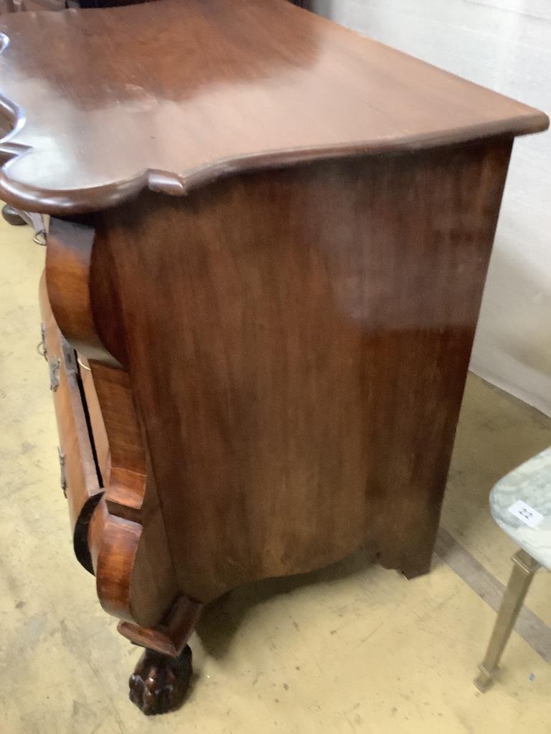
Query: How far does the camera sit from the brass table leg?
Result: Looks like 5.4 feet.
Query: Quick one: depth of the carved claw foot at <160, 681>?
Result: Estimated at 5.6 feet.
Query: Point <74, 322> vs point <440, 413>, which is nearer the lens?
Result: point <74, 322>
Query: How far away from the viewer does point <422, 587> sit?
Result: 6.3 feet, roughly.
Query: How far is point <330, 593> from where the picture was taken?
Result: Estimated at 6.3 feet.
